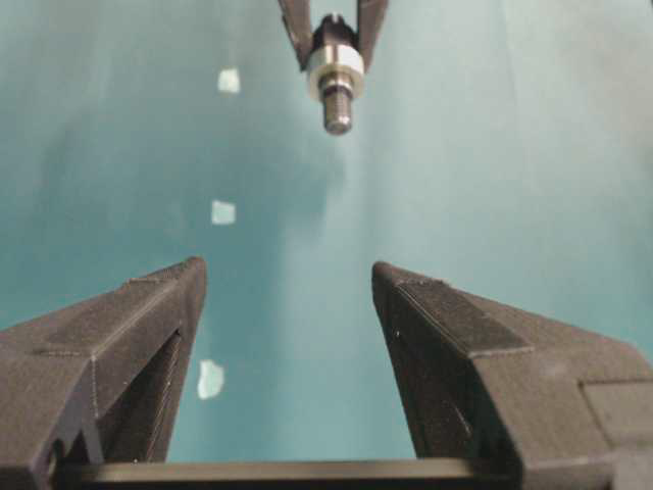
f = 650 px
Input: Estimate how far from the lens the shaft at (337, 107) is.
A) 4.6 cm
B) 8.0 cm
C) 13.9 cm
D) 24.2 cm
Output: D
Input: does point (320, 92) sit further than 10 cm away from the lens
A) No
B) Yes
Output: B
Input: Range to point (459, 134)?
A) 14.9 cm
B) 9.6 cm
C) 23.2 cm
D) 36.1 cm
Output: D
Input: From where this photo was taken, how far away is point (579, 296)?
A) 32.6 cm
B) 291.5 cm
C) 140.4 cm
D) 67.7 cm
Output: A
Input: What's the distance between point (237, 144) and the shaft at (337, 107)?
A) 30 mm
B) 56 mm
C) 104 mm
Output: C
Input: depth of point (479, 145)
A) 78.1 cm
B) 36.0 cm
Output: B
